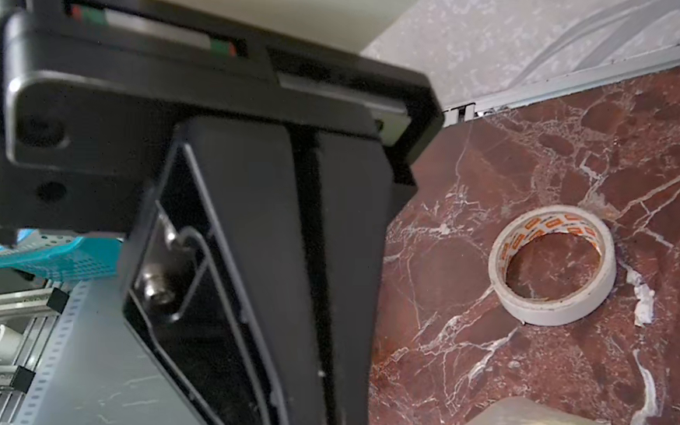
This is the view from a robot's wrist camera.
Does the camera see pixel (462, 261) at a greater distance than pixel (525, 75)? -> no
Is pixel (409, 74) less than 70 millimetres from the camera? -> no
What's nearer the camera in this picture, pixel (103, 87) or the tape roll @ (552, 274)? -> pixel (103, 87)
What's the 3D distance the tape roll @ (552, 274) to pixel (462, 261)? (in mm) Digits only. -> 80
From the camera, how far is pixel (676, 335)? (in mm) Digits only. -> 364
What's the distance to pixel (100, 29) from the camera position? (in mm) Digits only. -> 96
